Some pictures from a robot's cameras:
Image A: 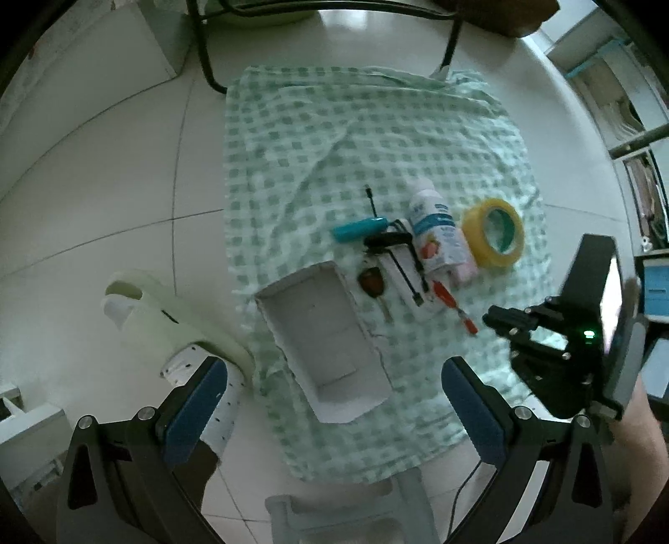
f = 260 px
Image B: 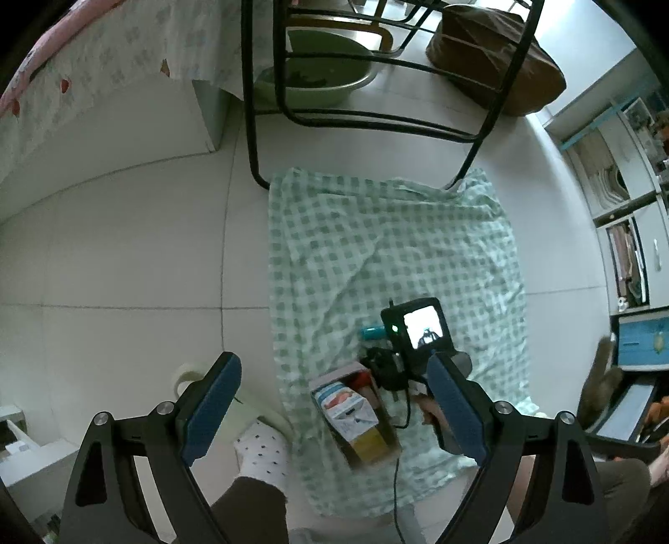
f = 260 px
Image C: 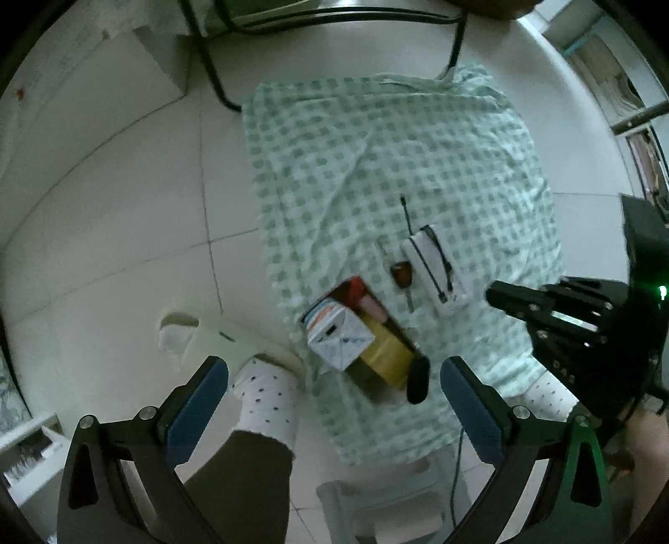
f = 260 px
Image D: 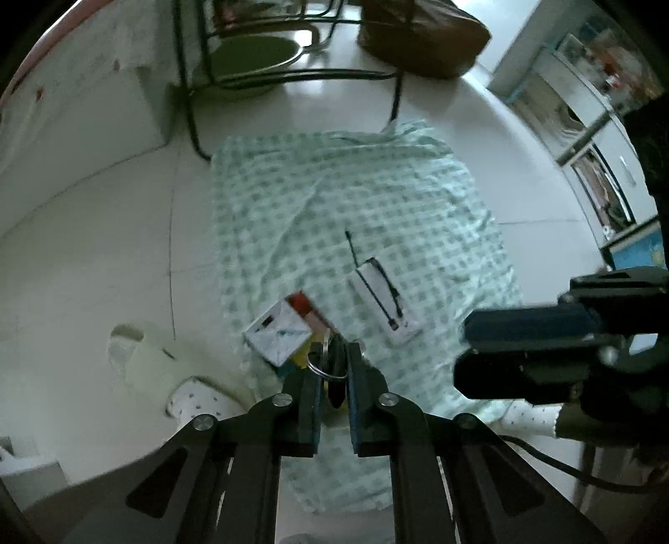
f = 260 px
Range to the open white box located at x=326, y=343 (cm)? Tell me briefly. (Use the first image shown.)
35.1 cm or so.
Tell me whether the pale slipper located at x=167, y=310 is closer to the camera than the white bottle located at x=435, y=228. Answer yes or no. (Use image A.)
Yes.
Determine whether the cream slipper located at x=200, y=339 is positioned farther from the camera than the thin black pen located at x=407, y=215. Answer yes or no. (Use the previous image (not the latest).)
No.
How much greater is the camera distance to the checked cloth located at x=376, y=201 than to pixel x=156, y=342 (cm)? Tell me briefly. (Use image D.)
Around 22.0 cm deeper.
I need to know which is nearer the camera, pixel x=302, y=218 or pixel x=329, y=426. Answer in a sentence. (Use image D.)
It's pixel x=329, y=426.
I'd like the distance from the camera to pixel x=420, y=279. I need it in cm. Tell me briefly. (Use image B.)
48.2 cm or so.
